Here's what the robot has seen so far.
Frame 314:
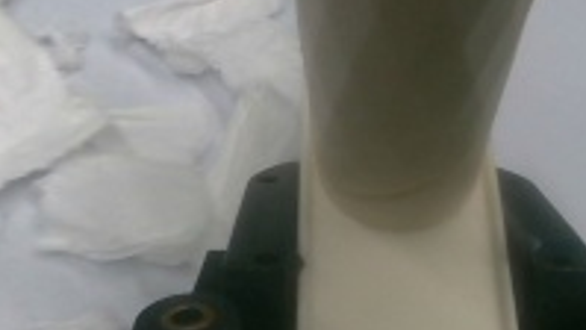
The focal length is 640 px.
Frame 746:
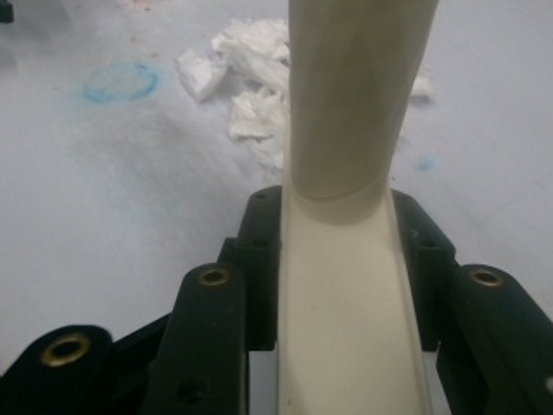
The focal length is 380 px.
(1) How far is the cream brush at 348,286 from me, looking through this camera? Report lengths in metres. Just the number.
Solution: 0.079
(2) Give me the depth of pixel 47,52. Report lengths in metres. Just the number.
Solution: 0.286
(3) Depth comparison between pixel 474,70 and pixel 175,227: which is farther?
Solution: pixel 474,70
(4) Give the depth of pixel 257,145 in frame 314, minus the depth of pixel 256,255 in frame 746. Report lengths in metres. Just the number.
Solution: 0.111
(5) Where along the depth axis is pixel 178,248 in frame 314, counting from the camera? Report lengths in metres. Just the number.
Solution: 0.164
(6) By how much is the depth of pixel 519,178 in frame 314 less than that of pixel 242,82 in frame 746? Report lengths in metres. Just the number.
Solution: 0.162
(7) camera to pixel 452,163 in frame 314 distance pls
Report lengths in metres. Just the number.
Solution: 0.089
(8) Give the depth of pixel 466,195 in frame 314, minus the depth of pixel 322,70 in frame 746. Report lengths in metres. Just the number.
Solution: 0.022
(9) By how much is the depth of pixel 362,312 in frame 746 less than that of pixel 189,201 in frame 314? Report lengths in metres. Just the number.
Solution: 0.098
